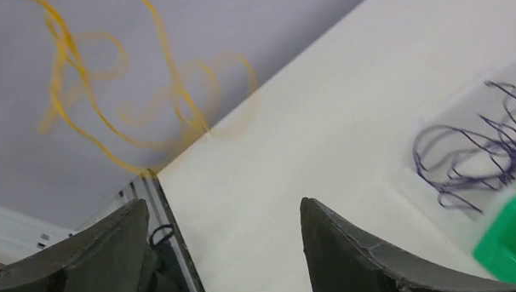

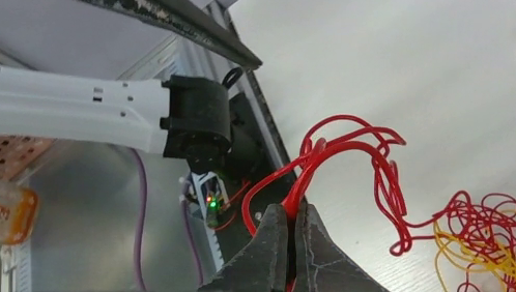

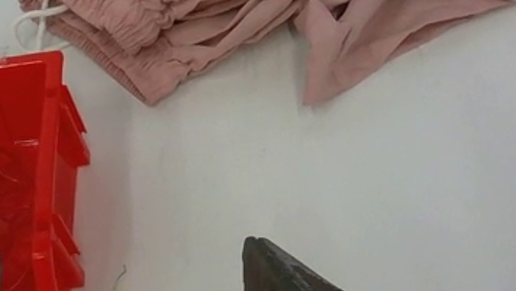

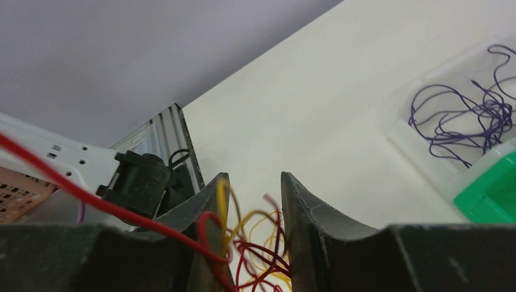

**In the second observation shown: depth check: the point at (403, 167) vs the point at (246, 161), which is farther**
For the point at (403, 167) versus the point at (246, 161), the deeper object is the point at (246, 161).

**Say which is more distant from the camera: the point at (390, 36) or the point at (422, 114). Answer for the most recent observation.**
As for the point at (390, 36) and the point at (422, 114), the farther away is the point at (390, 36).

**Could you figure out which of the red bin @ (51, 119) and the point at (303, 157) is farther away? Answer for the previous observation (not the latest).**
Comparing the red bin @ (51, 119) with the point at (303, 157), the object at greater depth is the point at (303, 157).

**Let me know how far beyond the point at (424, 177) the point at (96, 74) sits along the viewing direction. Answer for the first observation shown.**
Subtracting the depth of the point at (424, 177) from that of the point at (96, 74) gives 0.211 m.

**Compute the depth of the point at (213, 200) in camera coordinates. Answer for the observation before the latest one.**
The camera sees the point at (213, 200) at a depth of 0.399 m.

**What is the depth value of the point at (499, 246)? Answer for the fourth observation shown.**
The distance between the lens and the point at (499, 246) is 0.032 m.

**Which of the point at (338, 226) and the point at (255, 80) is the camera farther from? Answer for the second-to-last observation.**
Between the point at (338, 226) and the point at (255, 80), the one lying at greater depth is the point at (255, 80).

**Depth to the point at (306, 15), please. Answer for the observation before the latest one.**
Relative to the camera, the point at (306, 15) sits at a depth of 0.428 m.

